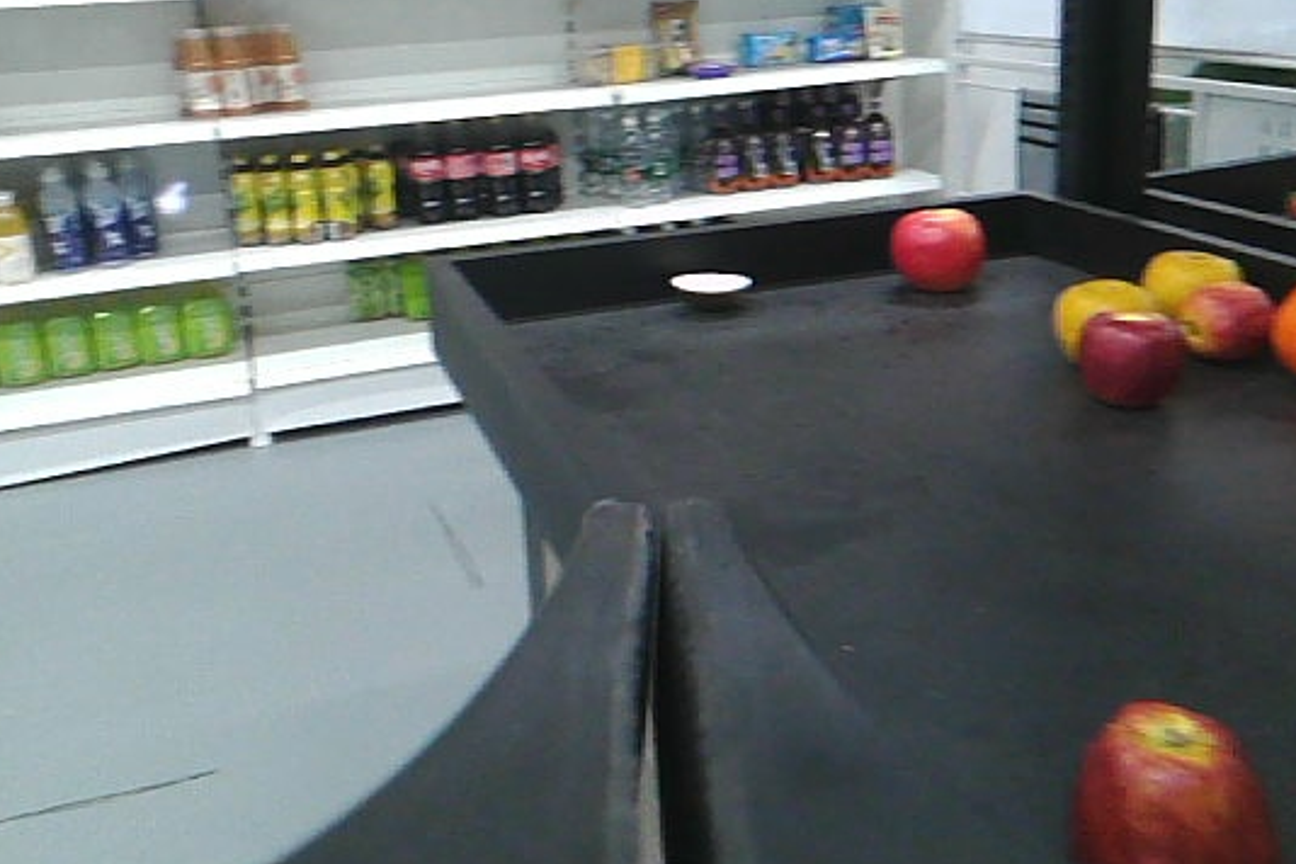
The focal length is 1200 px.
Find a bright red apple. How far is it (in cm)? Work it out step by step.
Pixel: (1132, 353)
Edge pixels: (1132, 314), (1132, 406)
Size in pixels = 406 - 314 = 92 px
True size: about 7.2 cm
Depth = focal length * true size / size in pixels = 1200 * 7.2 / 92 = 93.9 cm
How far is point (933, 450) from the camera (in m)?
0.89
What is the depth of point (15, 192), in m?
2.72
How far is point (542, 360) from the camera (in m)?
1.11
